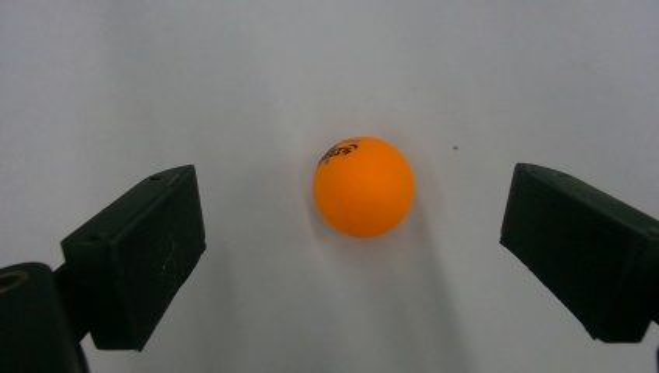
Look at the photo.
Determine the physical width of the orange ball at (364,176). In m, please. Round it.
0.04 meters wide.
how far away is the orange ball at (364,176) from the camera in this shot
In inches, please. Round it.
Depth: 5 inches.
